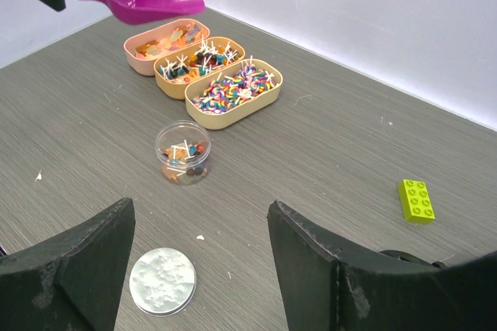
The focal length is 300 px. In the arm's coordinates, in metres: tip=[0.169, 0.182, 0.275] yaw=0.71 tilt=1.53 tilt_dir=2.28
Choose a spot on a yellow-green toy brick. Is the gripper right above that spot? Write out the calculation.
Yellow-green toy brick: at (415, 200)
Going straight down, the gripper lands at: (202, 321)
Error right in the picture: about 0.312 m
Error up in the picture: about 0.153 m
Picture right, in the arm's axes = (cos(yaw), sin(yaw)) = (cos(0.71), sin(0.71)) = (0.758, 0.652)
Picture up, in the arm's axes = (-sin(yaw), cos(yaw)) = (-0.652, 0.758)
Move = error right * picture right + error up * picture up = 0.312 * (0.758, 0.652) + 0.153 * (-0.652, 0.758) = (0.137, 0.319) m
New position = tip + move = (0.169, 0.182) + (0.137, 0.319) = (0.306, 0.501) m
Length of the move = sqrt(0.137^2 + 0.319^2) = 0.347 m
Lined up (within 0.02 m)? 0.347 >= 0.02, so no
